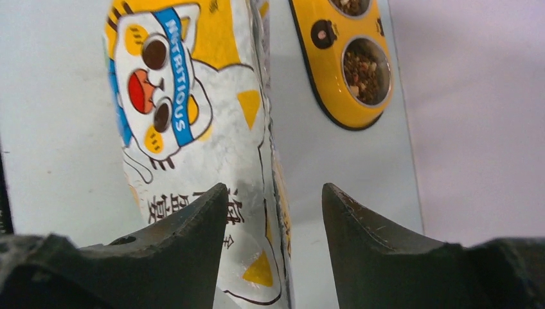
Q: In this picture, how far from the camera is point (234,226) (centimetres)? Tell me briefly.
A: About 17.1 centimeters.
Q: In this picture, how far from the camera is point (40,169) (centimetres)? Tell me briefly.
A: About 30.2 centimeters.
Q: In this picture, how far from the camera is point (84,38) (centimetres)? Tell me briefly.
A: About 33.2 centimeters.
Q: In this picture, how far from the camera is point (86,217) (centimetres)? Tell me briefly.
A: About 31.9 centimeters.
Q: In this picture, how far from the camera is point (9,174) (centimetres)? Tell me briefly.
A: About 28.9 centimeters.
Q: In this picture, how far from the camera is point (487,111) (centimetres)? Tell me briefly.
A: About 52.9 centimeters.
